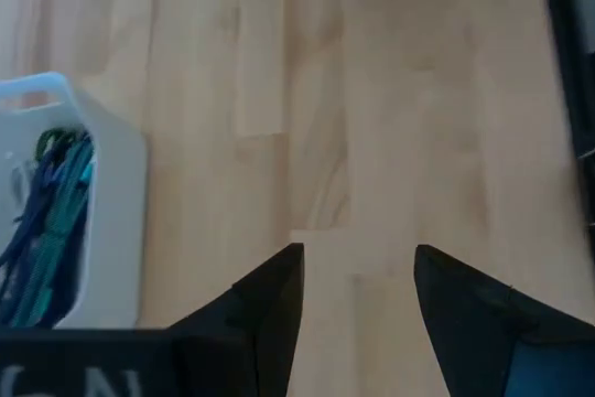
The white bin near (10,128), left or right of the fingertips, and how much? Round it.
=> 28 cm left
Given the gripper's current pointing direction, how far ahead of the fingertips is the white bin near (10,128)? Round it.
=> 20 cm
